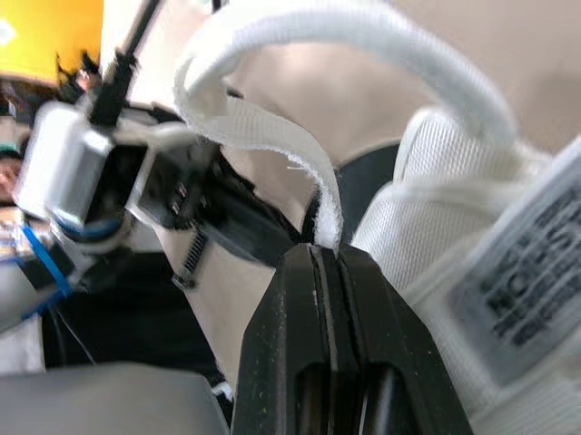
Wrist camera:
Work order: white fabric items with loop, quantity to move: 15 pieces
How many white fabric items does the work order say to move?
15 pieces
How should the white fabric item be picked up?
Pinch its loop gently and lift slowly.
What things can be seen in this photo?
A white fabric item with a loop and a printed label, black gripper fingers, a blurry robot arm and a light tabletop.
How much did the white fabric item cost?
The photo can't tell us what it cost.
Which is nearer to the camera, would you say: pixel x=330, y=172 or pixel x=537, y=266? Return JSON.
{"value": "pixel x=537, y=266"}
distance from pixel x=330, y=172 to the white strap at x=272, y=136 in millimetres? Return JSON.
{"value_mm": 23}
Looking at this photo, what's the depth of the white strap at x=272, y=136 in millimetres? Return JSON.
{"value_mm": 83}
